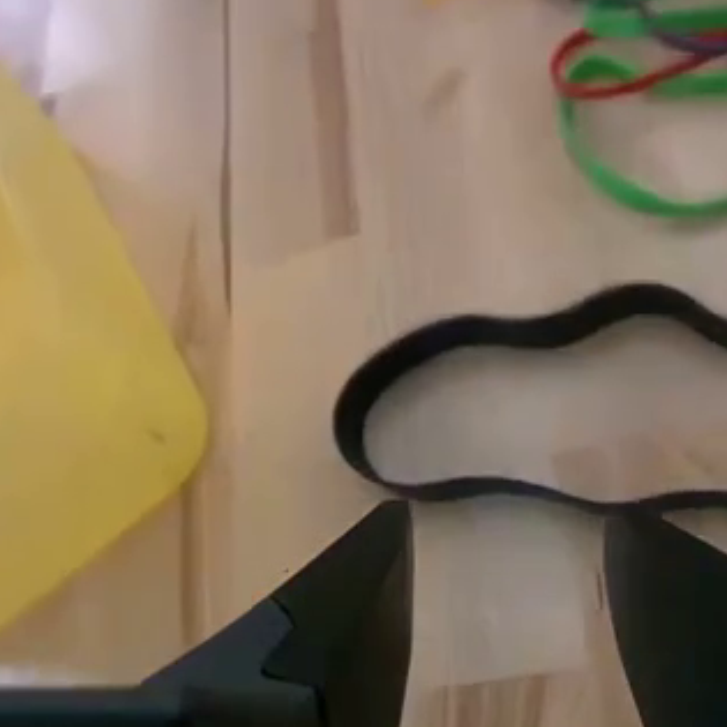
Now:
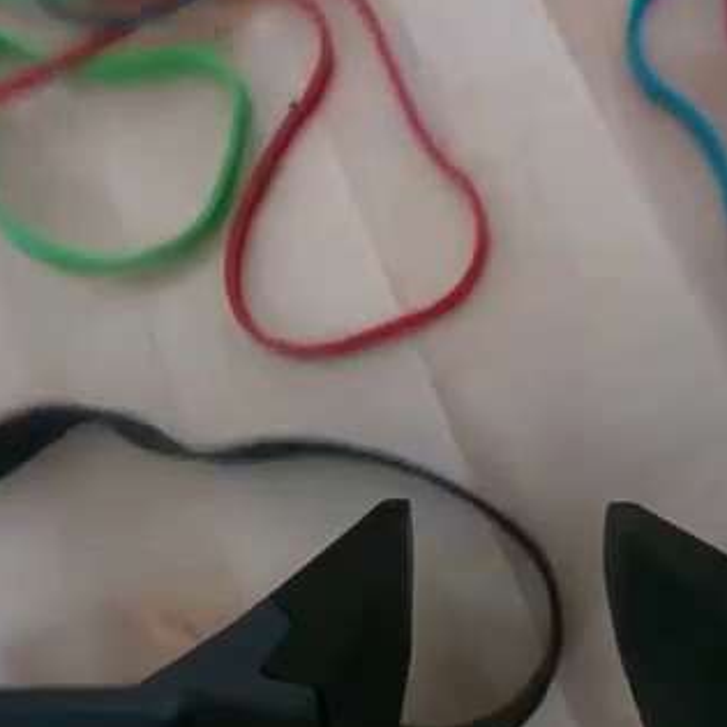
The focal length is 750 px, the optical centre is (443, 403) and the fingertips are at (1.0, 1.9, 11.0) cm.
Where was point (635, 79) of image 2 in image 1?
out of view
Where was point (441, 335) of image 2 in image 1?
out of view
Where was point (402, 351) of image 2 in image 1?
out of view
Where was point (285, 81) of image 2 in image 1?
out of view
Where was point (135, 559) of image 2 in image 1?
[666, 409]
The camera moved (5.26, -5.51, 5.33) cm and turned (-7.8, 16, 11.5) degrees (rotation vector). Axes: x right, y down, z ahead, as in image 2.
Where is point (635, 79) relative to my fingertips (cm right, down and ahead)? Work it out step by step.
Same point in image 1: out of view, so can't triangulate
Depth: about 13.1 cm
Right of the camera = (x - centre x) * depth / focal length = (635 - 443) * 13.1 / 750 = 3.4 cm
Down from the camera = (y - centre y) * depth / focal length = (79 - 403) * 13.1 / 750 = -5.7 cm
From the fingertips = (right, down, depth) - fingertips = (3.4, -5.7, 13.1) - (1.0, 1.9, 11.0) = (2.4, -7.6, 2.1) cm
Would closing now pinch that exact spot? no
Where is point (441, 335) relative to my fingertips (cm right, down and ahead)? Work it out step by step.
Same point in image 1: out of view, so can't triangulate
Depth: about 12.8 cm
Right of the camera = (x - centre x) * depth / focal length = (441 - 443) * 12.8 / 750 = 0.0 cm
Down from the camera = (y - centre y) * depth / focal length = (335 - 403) * 12.8 / 750 = -1.2 cm
From the fingertips = (right, down, depth) - fingertips = (0.0, -1.2, 12.8) - (1.0, 1.9, 11.0) = (-1.0, -3.1, 1.8) cm
Would closing now pinch that exact spot? no
